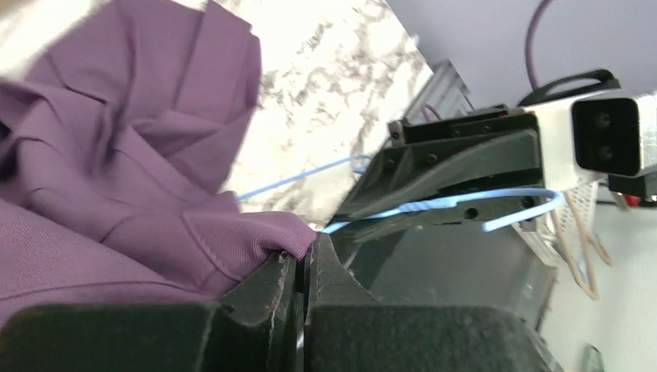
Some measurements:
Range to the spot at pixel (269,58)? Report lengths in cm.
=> 52.3 centimeters
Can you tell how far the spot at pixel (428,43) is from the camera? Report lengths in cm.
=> 75.6 centimeters
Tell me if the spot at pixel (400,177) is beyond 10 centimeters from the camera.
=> yes
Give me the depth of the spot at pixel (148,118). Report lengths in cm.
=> 39.0 centimeters
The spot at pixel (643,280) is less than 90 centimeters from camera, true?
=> no
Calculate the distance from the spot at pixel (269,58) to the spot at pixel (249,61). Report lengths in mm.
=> 41 millimeters
